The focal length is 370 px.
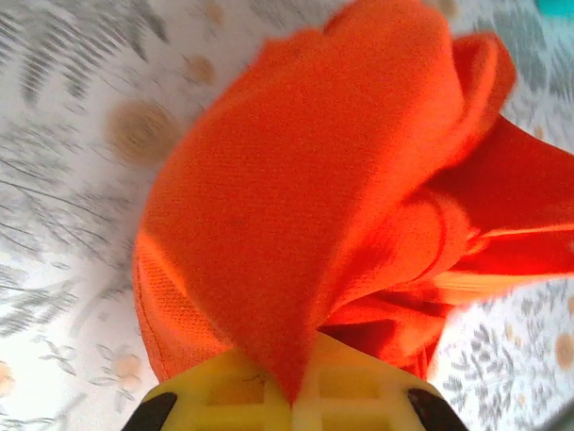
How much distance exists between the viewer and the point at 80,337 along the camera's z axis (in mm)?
188

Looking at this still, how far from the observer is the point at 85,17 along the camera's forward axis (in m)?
0.20

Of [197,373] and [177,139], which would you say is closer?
[197,373]

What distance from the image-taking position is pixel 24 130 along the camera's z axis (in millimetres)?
185

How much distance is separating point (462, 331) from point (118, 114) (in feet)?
1.06

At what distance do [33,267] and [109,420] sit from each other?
0.09 metres

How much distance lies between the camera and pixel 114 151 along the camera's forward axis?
0.20 m

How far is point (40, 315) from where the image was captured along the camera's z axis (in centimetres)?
18.0

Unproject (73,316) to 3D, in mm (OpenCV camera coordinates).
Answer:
(-110, 52, 187)

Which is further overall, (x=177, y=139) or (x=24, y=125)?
(x=177, y=139)

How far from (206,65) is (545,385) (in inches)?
17.67

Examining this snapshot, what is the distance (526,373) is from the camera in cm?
36.9

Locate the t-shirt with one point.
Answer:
[338, 187]

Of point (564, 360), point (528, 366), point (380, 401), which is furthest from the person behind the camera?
point (564, 360)

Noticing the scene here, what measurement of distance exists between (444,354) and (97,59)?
33.7 centimetres

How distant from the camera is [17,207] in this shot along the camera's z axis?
180 millimetres

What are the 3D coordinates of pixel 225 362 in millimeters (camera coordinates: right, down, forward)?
(-12, 30, 74)

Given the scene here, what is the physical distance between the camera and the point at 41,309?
7.11 inches
